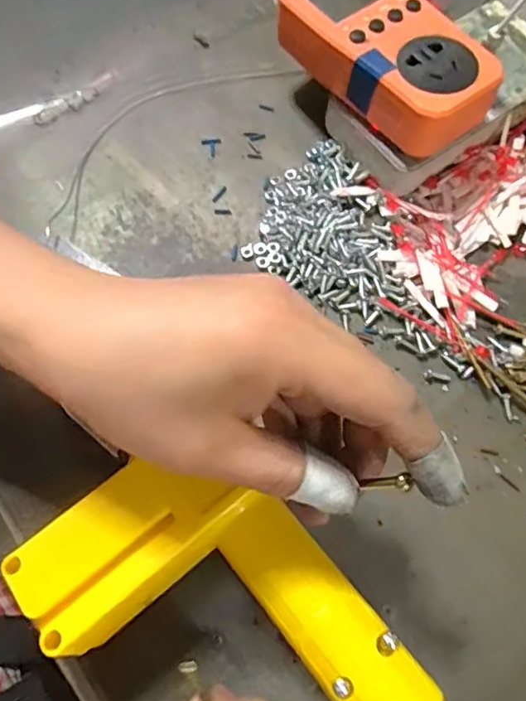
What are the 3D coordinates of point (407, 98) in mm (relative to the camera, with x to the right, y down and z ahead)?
(74, -128, 274)

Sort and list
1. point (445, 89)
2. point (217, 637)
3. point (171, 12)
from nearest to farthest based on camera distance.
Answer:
1. point (217, 637)
2. point (445, 89)
3. point (171, 12)

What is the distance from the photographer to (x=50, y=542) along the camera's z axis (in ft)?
0.687

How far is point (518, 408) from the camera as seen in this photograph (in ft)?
0.932

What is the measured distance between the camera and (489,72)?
0.913 feet

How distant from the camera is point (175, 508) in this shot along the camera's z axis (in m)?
0.211

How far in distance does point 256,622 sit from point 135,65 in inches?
13.51

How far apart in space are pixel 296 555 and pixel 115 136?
277 mm

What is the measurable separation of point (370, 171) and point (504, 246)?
0.091 meters

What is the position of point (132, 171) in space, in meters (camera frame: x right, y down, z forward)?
(-0.081, -0.111, 0.332)

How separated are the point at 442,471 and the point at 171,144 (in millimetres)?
266

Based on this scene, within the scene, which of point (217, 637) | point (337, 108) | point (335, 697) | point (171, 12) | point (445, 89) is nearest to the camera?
point (335, 697)

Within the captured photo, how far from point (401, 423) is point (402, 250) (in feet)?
0.576

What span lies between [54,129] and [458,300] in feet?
0.878

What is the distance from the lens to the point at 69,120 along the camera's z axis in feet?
1.130

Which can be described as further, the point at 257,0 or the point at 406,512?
the point at 257,0

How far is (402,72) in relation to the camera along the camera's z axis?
10.97 inches

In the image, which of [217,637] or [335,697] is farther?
[217,637]

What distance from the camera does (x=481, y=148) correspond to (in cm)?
32.7

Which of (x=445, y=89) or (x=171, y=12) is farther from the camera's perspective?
(x=171, y=12)

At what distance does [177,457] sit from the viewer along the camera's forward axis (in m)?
0.161

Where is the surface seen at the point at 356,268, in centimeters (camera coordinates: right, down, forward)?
(5.3, -4.7, 30.6)

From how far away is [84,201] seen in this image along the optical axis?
12.47 inches
